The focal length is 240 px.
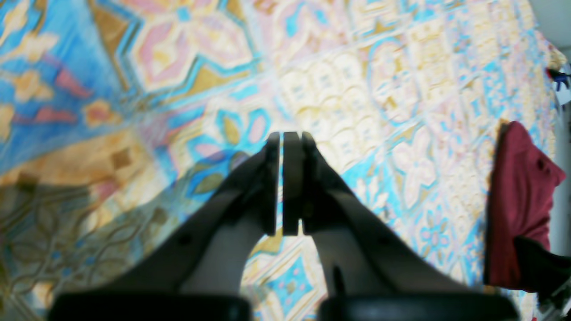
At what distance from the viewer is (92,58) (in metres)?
0.11

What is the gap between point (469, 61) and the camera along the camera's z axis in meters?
0.34

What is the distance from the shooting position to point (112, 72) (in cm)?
11.4

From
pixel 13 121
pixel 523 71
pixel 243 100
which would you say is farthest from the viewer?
pixel 523 71

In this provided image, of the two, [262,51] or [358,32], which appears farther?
[358,32]

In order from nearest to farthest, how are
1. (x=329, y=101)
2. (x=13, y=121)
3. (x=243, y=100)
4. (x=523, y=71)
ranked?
(x=13, y=121), (x=243, y=100), (x=329, y=101), (x=523, y=71)

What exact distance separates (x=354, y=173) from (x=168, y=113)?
0.471 ft

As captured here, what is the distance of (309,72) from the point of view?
0.590 feet

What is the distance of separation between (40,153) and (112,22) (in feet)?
0.22

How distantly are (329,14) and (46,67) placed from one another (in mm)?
181

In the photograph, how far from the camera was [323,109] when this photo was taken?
0.609 feet

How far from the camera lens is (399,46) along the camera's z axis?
24.5 cm

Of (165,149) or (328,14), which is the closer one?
(165,149)

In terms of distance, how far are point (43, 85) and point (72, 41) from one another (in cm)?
2.3

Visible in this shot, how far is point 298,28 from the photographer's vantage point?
0.576 feet

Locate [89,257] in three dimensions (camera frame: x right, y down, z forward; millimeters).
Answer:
(-89, 42, 106)

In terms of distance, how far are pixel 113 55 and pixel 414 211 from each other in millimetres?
273

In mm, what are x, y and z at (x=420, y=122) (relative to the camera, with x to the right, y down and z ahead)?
(143, -44, 263)

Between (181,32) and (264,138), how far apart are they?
0.244 feet

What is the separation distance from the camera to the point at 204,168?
13.5 centimetres

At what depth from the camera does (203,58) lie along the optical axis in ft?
0.45

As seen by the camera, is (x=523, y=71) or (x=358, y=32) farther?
(x=523, y=71)

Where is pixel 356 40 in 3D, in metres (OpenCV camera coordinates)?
(0.058, -0.106, 0.210)
